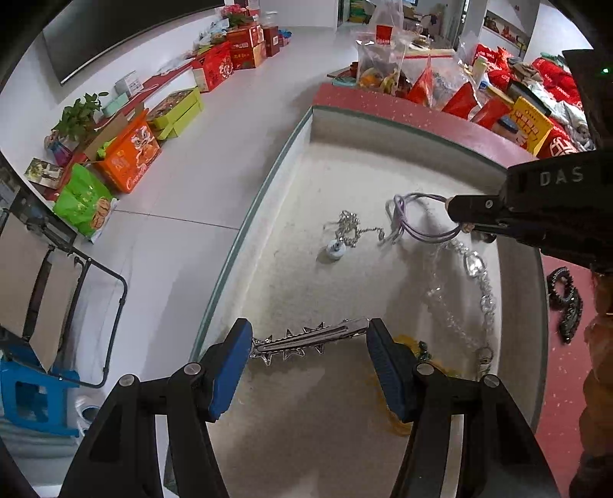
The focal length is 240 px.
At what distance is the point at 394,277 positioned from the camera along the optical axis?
143mm

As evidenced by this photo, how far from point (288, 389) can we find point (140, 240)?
1.002 metres

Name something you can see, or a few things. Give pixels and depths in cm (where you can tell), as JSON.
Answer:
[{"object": "shallow white box", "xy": [402, 153], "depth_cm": 18.7}, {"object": "black spiral hair tie", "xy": [563, 298]}, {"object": "plant", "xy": [78, 120]}, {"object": "white pendant", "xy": [336, 251], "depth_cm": 14.5}, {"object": "silver star hair clip", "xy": [306, 339], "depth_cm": 12.3}, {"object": "crystal bracelet", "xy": [475, 283]}]

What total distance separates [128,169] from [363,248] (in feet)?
4.177

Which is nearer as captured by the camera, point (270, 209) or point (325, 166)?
point (270, 209)

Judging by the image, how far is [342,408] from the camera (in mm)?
111

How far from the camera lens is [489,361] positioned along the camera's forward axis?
0.382 ft

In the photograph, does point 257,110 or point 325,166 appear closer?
point 325,166

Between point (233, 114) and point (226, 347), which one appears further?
point (233, 114)

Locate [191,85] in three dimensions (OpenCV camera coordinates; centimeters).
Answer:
(-88.2, -133.0, 124.0)

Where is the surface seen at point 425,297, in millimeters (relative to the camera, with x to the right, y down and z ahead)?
(75, 23, 137)

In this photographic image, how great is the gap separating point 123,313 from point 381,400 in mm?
949

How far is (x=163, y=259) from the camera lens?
77.4 centimetres

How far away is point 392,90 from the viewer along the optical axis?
1.618 ft

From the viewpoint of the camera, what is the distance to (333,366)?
0.121 m

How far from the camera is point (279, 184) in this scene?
0.152 meters

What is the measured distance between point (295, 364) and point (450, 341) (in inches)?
3.82

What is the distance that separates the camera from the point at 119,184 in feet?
2.821
